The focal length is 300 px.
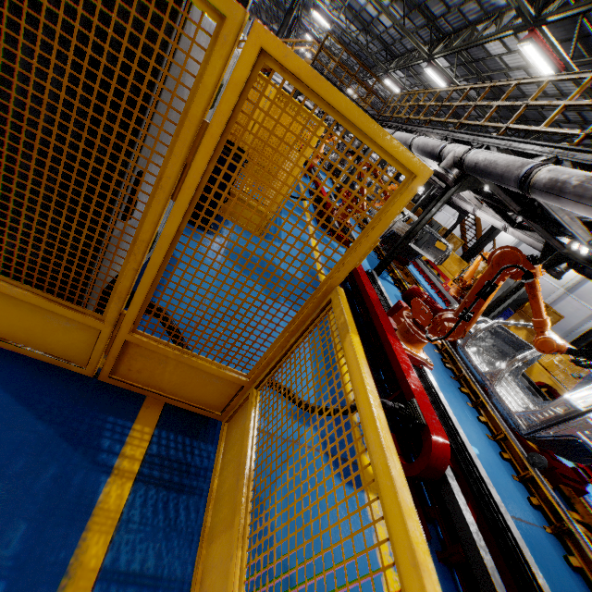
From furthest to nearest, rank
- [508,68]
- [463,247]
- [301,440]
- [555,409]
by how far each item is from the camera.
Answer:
[463,247] → [508,68] → [555,409] → [301,440]

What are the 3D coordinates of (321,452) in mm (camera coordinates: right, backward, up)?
(103, -1200, -636)

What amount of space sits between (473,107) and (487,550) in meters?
9.61

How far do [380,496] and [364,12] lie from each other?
26264mm

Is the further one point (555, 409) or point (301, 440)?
point (555, 409)

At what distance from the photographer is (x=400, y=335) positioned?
4.67m

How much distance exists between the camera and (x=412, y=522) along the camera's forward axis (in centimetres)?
76

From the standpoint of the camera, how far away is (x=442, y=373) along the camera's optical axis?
5.98m

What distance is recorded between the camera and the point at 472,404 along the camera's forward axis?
18.2ft

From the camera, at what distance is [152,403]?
7.10ft

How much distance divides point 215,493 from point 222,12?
2.46 meters

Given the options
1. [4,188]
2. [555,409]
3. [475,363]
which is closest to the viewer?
[4,188]

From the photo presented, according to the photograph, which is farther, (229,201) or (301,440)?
(229,201)

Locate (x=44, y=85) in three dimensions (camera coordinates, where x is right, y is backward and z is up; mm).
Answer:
(-1017, -1199, 853)

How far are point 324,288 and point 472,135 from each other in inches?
316

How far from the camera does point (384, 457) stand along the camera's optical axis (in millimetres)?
893

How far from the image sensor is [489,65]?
580 inches

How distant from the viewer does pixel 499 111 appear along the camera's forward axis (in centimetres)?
1688

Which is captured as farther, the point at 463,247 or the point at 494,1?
the point at 463,247

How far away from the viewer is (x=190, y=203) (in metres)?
1.47

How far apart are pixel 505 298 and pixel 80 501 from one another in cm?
1049

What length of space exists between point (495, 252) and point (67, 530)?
483cm

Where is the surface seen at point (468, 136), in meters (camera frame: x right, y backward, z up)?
(4.35, -7.46, 4.02)
